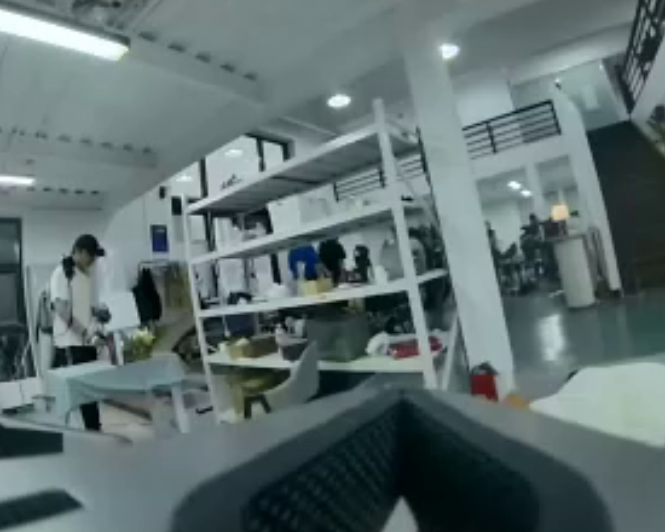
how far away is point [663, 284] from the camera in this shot Point [663, 284] sits about 278.7 centimeters away.
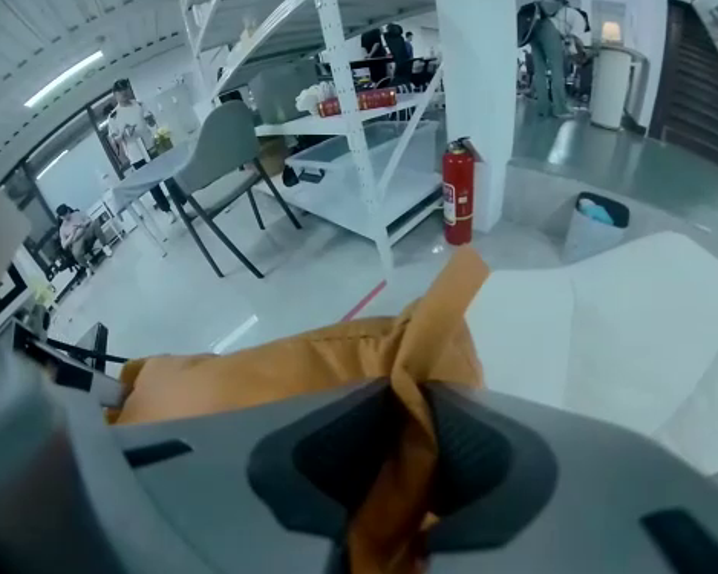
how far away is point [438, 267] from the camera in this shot Point [438, 267] sits about 92.0 centimeters away.
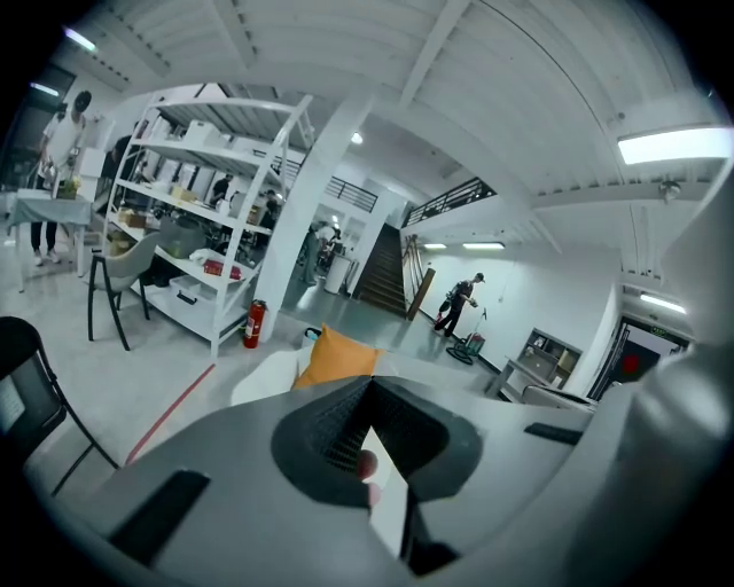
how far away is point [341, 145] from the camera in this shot Point [341, 145] sits about 131.9 centimeters away.
